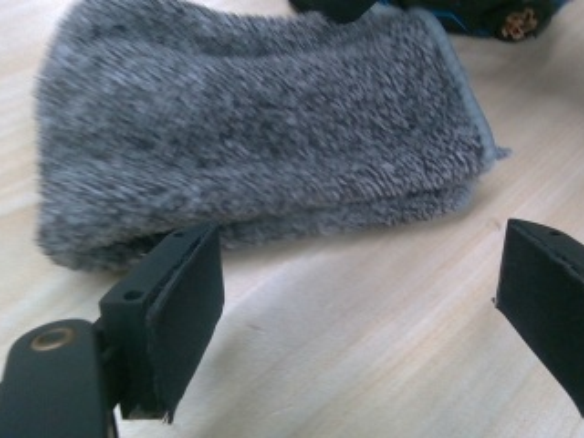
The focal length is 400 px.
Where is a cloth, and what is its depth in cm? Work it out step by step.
Location: (247, 128)
Edges: (39, 135), (491, 135)
Size in the image = 491 - 39 = 452 px
True size ≈ 15.2 cm
Depth = focal length × true size / size in the image = 400 × 15.2 / 452 = 13.5 cm
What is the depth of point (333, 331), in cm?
13.3
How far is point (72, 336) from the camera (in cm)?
6.3
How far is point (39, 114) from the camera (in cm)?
12.6
